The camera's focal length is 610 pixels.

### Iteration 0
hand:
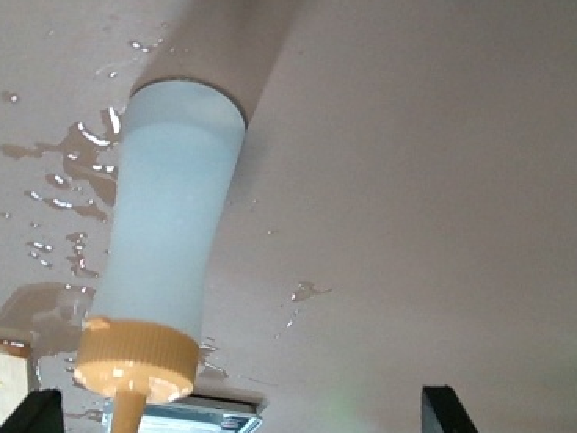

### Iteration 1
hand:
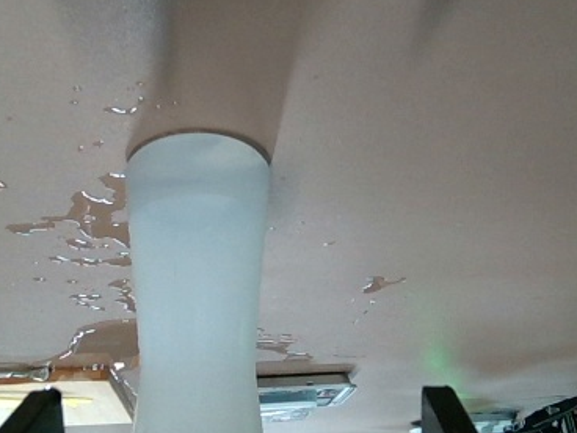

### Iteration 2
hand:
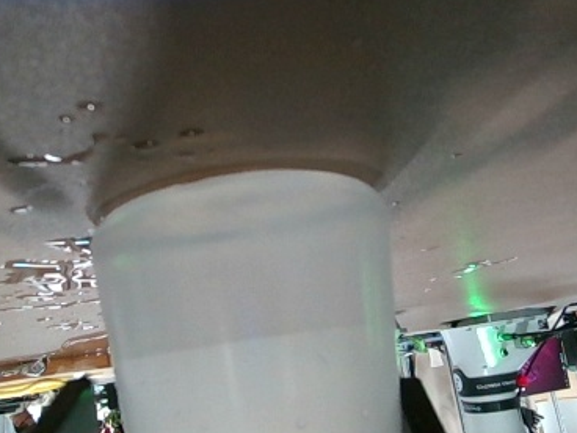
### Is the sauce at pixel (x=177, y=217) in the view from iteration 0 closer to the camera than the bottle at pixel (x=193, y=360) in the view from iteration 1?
No.

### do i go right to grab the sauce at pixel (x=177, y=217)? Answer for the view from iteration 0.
No.

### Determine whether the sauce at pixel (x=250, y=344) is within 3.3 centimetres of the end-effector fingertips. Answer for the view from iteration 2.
No.

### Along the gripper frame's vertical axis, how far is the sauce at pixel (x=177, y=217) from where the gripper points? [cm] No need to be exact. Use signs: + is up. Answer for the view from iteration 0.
2

